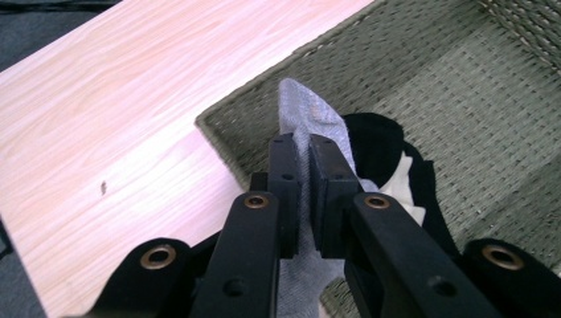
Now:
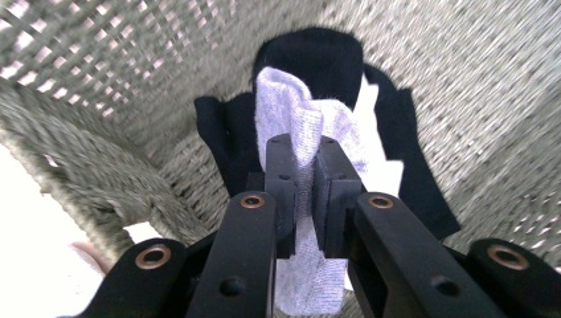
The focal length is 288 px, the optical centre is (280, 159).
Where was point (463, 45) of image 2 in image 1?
[471, 137]
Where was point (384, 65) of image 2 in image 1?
[415, 143]
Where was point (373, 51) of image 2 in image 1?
[409, 133]
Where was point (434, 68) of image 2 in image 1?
[450, 149]
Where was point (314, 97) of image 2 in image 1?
[370, 159]
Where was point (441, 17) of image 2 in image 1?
[457, 116]
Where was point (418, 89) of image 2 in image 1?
[438, 162]
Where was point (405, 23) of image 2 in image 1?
[432, 117]
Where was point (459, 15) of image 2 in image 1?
[469, 116]
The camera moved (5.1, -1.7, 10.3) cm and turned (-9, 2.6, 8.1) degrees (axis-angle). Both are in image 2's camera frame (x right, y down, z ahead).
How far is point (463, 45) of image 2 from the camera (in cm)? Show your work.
In image 1: (471, 137)
Lens distortion: small
With the camera's turn undone = (471, 137) rotated by (9, -2.6, -8.1) degrees = (450, 66)
Parallax in y = 66 - 45 = 21 px
Pixels from centre = 66 - 159 = -93 px
Depth = (focal length * move down - pixels from centre * move ahead) / parallax = (288 * (-1.7) - (-93) * 10.3) / 21 = (-489.6 - (-957.9)) / 21 = 468.3 / 21 = 22.3 cm
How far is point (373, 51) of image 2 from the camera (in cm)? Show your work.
In image 1: (409, 133)
Lens distortion: small
With the camera's turn undone = (409, 133) rotated by (9, -2.6, -8.1) degrees = (389, 70)
Parallax in y = 70 - 51 = 19 px
Pixels from centre = 70 - 159 = -89 px
Depth = (focal length * move down - pixels from centre * move ahead) / parallax = (288 * (-1.7) - (-89) * 10.3) / 19 = (-489.6 - (-916.7)) / 19 = 427.1 / 19 = 22.5 cm
